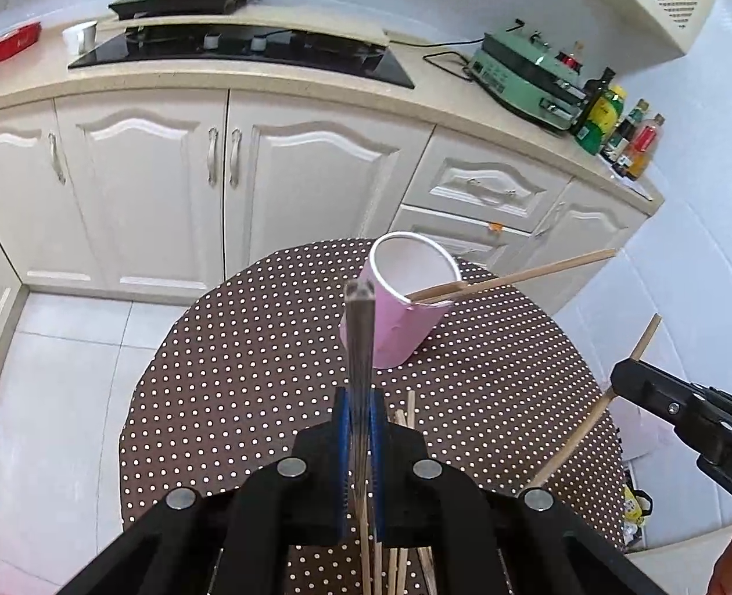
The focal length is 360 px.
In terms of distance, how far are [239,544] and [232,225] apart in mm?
842

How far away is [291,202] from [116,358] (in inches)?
28.45

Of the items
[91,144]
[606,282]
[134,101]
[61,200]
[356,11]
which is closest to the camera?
[134,101]

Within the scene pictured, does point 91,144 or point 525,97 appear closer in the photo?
point 91,144

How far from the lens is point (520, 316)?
449 mm

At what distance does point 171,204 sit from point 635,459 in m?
1.392

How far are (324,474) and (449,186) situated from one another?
78.7 centimetres

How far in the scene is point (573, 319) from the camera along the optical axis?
3.946ft

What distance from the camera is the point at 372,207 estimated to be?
32.13 inches

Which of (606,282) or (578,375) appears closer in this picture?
(578,375)

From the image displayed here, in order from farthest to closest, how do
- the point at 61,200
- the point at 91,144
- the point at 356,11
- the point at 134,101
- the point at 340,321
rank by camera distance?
the point at 356,11 > the point at 61,200 > the point at 91,144 > the point at 134,101 > the point at 340,321

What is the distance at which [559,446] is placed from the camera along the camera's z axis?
0.343 metres

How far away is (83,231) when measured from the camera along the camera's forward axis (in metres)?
0.725

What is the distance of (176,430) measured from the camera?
253mm

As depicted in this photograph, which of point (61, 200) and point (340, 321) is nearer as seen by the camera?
point (340, 321)

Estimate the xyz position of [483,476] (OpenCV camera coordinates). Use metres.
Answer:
(0.114, 0.171, 0.301)

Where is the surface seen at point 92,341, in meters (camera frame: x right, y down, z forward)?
(-0.867, 0.131, 0.889)

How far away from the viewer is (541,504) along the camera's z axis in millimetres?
59

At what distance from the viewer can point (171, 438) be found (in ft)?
0.812

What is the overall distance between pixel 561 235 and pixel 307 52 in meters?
0.834

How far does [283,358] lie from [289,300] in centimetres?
6.7

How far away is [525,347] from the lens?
41.8cm

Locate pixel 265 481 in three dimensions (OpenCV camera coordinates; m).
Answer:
(-0.022, 0.041, 0.071)
